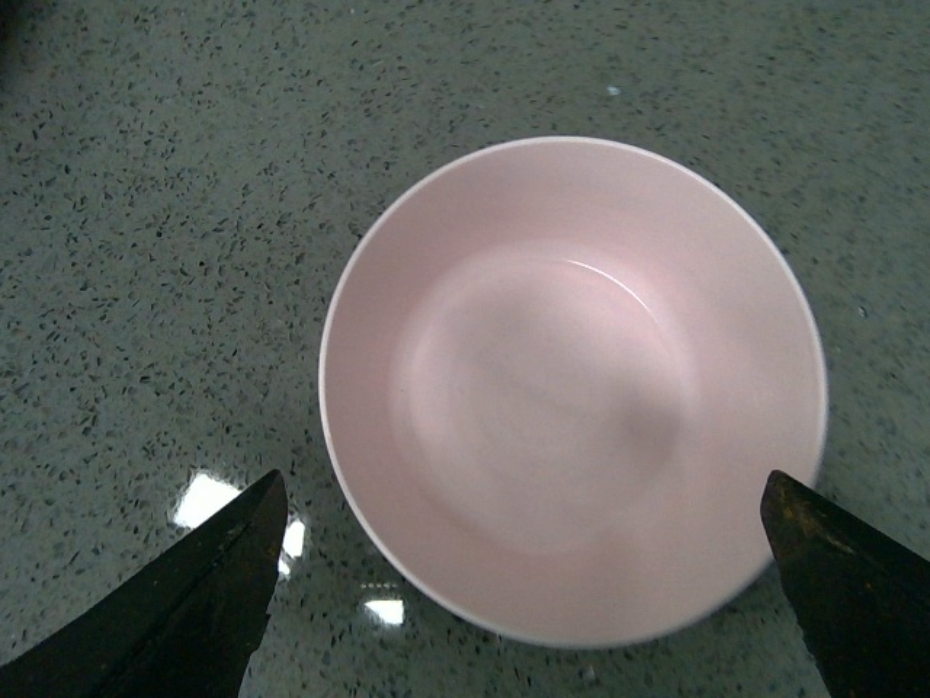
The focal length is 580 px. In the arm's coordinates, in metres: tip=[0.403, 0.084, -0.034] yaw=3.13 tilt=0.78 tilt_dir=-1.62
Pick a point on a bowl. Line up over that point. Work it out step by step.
Bowl: pixel (573, 374)
Going straight down, the gripper lands at: (480, 494)
Offset right in the picture: about 0.028 m
Offset up in the picture: about 0.036 m
Picture right, in the arm's axes = (cos(yaw), sin(yaw)) = (cos(3.13), sin(3.13)) = (-1.000, 0.012)
Picture up, in the arm's axes = (-sin(yaw), cos(yaw)) = (-0.012, -1.000)
Move = offset right * picture right + offset up * picture up = 0.028 * (-1.000, 0.012) + 0.036 * (-0.012, -1.000) = (-0.028, -0.036) m
New position = tip + move = (0.403, 0.084) + (-0.028, -0.036) = (0.375, 0.048) m
Distance to move = sqrt((-0.028)^2 + (-0.036)^2) = 0.046 m
Lined up before moving (within 0.02 m)? 0.046 >= 0.02, so no
